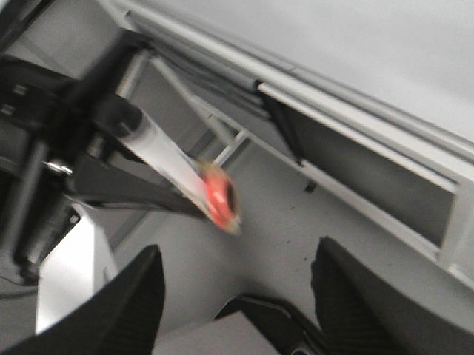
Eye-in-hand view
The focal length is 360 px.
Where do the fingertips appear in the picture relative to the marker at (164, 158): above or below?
Below.
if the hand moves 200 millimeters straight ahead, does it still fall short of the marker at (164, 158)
No.
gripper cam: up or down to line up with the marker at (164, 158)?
Up.
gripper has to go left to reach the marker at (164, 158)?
Yes.
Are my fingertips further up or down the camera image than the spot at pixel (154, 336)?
Up.
